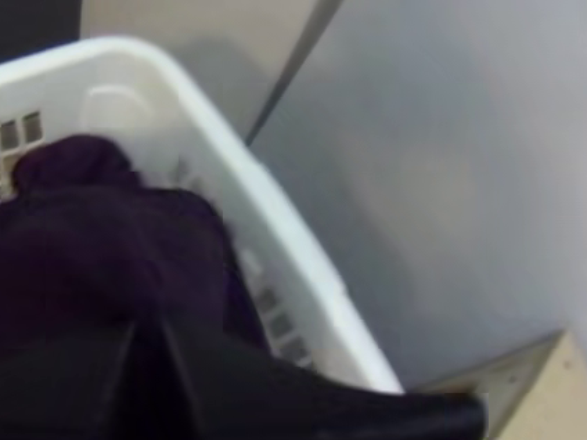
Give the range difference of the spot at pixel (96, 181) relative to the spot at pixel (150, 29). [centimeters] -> Approx. -38.5cm.
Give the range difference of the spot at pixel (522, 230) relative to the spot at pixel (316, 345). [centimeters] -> Approx. 10.1cm.
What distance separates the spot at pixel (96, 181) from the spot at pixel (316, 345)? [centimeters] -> Approx. 21.1cm.
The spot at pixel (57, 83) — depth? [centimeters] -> Approx. 31.6cm.
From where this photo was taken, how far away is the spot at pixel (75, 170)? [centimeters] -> Approx. 35.0cm.
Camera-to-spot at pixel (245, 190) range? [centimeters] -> Approx. 32.0cm.
